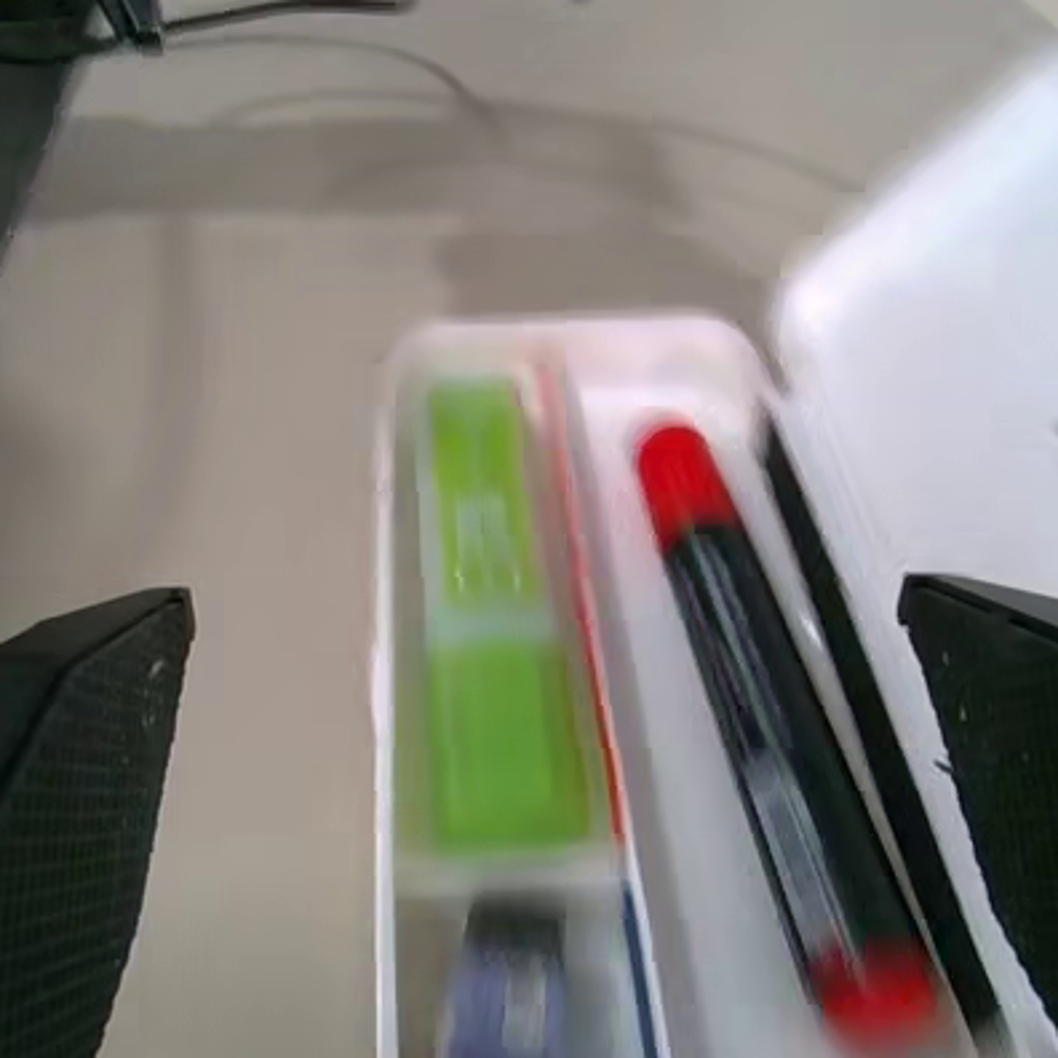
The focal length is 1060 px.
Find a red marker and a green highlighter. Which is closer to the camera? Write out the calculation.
Red marker: pixel (850, 933), depth ≈ 16.0 cm
Green highlighter: pixel (508, 762), depth ≈ 18.3 cm
Comparison: 16.0 < 18.3
Answer: red marker
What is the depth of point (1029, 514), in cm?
18.5
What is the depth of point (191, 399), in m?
0.277
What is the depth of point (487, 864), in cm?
18.9
